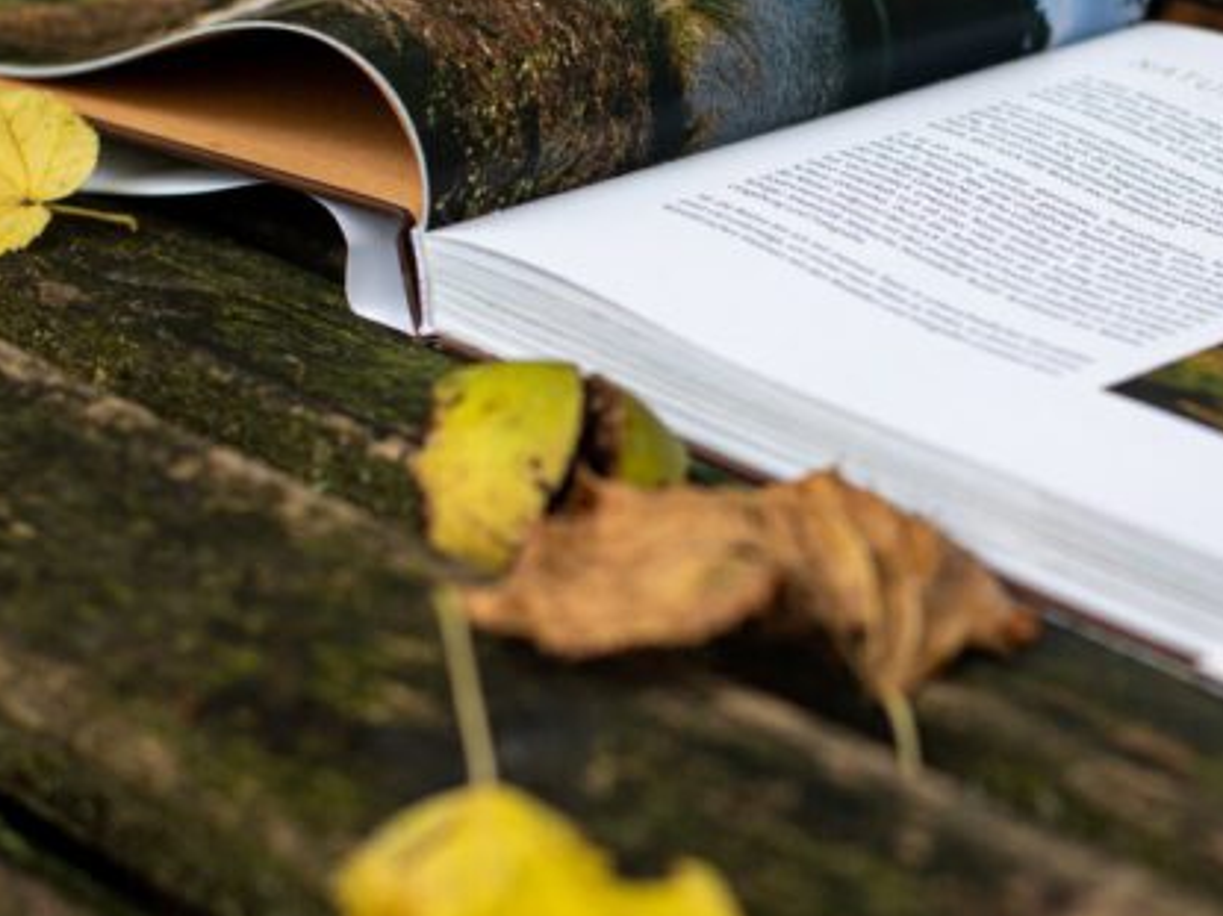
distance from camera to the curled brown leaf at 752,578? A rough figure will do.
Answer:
56 cm
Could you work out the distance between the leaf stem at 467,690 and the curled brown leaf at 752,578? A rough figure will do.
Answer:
4 cm
